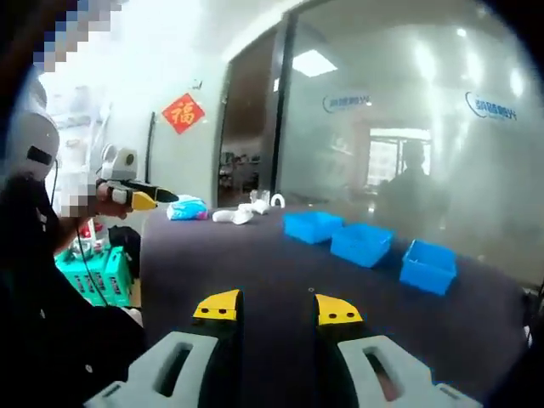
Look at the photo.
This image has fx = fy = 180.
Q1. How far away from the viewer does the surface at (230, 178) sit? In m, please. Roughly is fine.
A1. 1.69 meters

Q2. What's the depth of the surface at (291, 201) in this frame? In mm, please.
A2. 964 millimeters

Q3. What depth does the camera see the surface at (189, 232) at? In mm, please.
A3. 451 millimeters

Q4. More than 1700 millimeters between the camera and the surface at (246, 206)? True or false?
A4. false

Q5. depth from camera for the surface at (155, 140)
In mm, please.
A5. 1297 millimeters

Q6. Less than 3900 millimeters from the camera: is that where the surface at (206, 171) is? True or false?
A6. true

